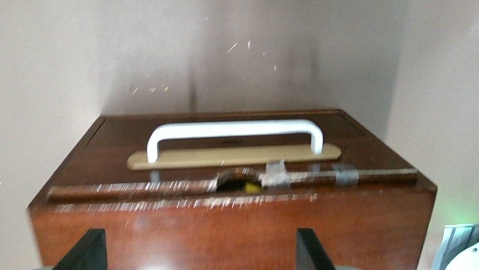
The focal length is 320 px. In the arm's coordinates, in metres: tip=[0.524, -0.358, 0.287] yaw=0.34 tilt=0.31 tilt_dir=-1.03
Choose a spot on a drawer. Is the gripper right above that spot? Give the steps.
Drawer: at (236, 165)
Spot straight below the gripper: (200, 130)
Error right in the image: about 0.031 m
Error up in the image: about -0.031 m
Image right, in the arm's axes = (cos(yaw), sin(yaw)) = (cos(0.34), sin(0.34)) = (0.943, 0.333)
Image up, in the arm's axes = (-sin(yaw), cos(yaw)) = (-0.333, 0.943)
Move = error right * image right + error up * image up = 0.031 * (0.943, 0.333) + (-0.031) * (-0.333, 0.943) = (0.040, -0.019) m
Target = tip + move = (0.524, -0.358) + (0.040, -0.019) = (0.564, -0.377) m
Length of the move = sqrt(0.040^2 + (-0.019)^2) = 0.044 m
Lined up (within 0.02 m)? 0.044 >= 0.02, so no
